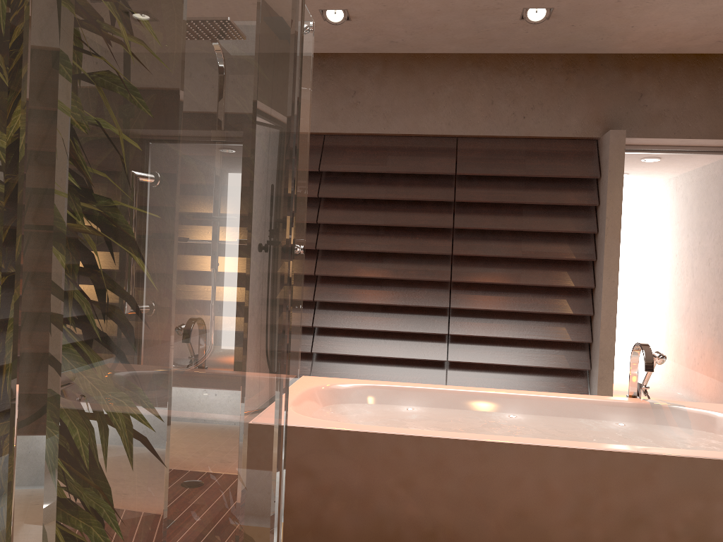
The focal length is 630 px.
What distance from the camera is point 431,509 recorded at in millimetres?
2057

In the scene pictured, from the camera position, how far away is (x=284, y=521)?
6.96 ft

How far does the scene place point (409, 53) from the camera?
452 centimetres

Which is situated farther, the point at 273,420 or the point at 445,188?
the point at 445,188

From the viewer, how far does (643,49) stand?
13.1 ft

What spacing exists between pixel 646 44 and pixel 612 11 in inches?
24.1

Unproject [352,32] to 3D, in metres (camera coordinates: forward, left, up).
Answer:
(3.93, 0.06, 1.50)

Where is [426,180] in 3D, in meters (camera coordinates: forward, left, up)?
(4.52, -0.47, 0.65)

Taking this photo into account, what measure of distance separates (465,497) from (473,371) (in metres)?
2.47

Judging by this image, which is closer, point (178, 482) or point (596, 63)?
point (178, 482)

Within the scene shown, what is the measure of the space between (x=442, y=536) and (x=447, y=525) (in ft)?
0.13

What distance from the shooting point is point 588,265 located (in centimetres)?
439

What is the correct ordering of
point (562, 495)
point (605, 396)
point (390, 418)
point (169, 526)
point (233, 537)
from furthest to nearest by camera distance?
point (605, 396)
point (390, 418)
point (562, 495)
point (233, 537)
point (169, 526)

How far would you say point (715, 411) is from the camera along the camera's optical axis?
2.63 m

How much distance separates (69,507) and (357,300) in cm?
429

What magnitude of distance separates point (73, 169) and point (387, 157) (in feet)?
14.4

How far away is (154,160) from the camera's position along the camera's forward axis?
287 millimetres

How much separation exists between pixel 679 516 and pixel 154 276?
2.14 meters

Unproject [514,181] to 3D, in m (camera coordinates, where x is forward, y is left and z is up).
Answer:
(4.45, -1.09, 0.64)

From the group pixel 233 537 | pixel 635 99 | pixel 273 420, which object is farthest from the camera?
pixel 635 99

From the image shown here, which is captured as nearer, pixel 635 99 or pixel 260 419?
pixel 260 419

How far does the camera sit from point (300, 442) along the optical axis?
211 centimetres

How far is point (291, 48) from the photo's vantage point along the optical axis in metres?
0.52
